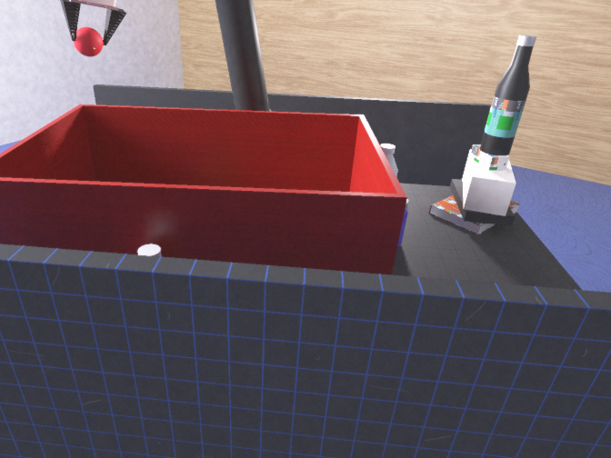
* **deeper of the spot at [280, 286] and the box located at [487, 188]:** The box located at [487, 188]
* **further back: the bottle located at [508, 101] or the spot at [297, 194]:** The bottle located at [508, 101]
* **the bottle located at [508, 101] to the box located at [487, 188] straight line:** 17.6 cm
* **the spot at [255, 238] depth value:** 62.3 cm
